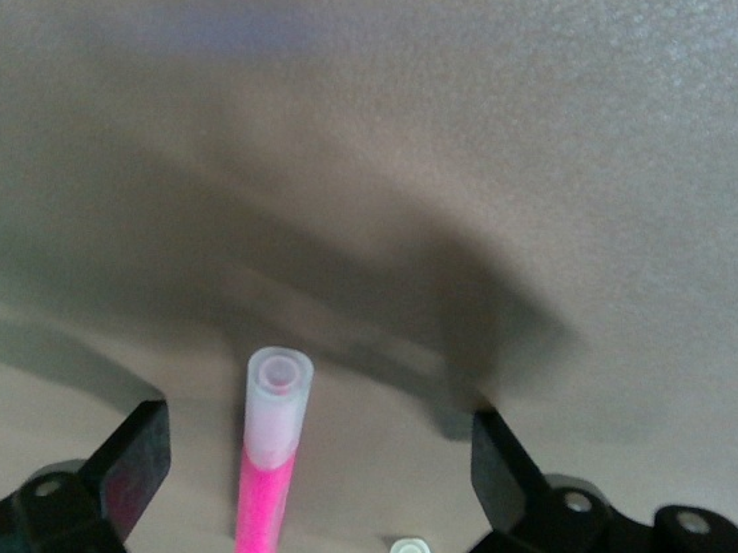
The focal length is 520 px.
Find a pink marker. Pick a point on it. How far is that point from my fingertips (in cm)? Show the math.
Where the fingertips would meet: pixel (320, 437), depth: about 16.4 cm
Pink marker: pixel (279, 375), depth: about 12.4 cm
Forward = object depth - fingertip depth = 12.4 - 16.4 = -4.0 cm
Right of the fingertips: about -0.7 cm
Down from the fingertips: about -3.0 cm
Total distance = sqrt(forward^2 + right^2 + down^2) = sqrt((-4.0)^2 + (-0.7)^2 + (-3.0)^2) = 5.0 cm
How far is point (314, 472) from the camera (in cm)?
16.2
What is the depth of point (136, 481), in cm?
12.8
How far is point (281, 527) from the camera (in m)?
0.19
